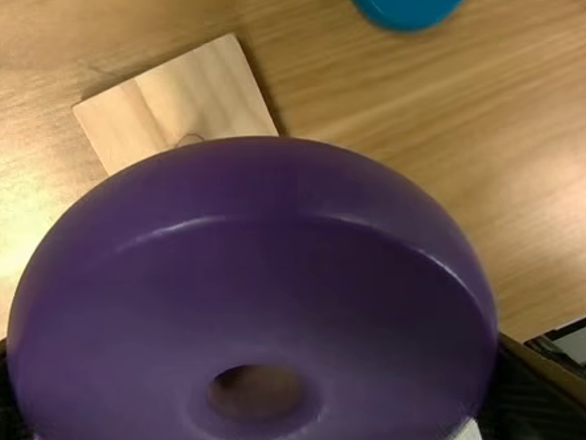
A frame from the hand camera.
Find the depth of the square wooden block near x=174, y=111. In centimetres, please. That's 24.1 cm.
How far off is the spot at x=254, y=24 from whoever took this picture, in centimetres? Roughly 25.5 cm from the viewpoint.
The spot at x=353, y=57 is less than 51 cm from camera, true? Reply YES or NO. YES
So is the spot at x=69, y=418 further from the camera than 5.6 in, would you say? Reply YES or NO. NO
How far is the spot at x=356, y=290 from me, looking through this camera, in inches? Approximately 2.8 in.
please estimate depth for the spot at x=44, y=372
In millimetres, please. Around 73 mm.
